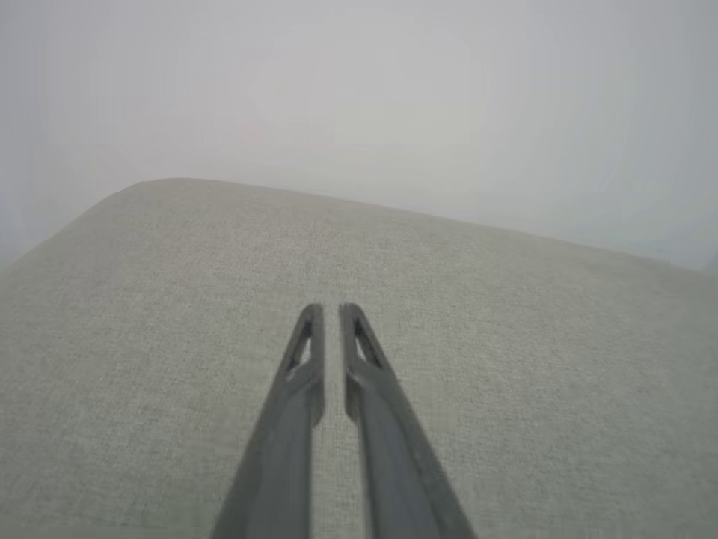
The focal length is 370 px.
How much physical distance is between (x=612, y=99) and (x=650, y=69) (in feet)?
0.20

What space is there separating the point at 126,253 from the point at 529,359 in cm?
34.4

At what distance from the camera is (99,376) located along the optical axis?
0.20 m

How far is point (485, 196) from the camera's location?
64.9 centimetres

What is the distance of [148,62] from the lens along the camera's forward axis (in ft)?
1.64

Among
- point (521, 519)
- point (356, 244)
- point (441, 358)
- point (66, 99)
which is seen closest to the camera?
point (521, 519)

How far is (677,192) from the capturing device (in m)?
0.66

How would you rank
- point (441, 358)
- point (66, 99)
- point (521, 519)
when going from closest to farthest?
1. point (521, 519)
2. point (441, 358)
3. point (66, 99)

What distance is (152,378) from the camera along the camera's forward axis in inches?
8.21

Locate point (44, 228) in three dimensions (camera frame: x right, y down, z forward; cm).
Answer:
(-60.9, -7.8, 64.3)

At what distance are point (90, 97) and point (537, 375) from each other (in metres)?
0.69

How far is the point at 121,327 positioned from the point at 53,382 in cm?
5.0

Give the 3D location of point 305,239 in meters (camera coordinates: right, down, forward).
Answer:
(-0.055, -0.031, 0.363)

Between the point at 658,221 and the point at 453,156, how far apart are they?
419 mm

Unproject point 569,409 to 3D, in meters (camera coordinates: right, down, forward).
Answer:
(0.135, 0.090, 0.244)

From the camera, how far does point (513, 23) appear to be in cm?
50.0

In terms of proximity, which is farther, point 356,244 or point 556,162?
point 556,162

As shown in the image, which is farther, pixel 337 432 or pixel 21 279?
pixel 21 279

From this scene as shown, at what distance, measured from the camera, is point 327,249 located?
0.35 meters

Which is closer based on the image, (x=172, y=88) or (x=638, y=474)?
(x=638, y=474)

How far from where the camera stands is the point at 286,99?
544 mm

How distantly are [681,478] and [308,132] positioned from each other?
1.851 feet

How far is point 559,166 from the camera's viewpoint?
2.050ft
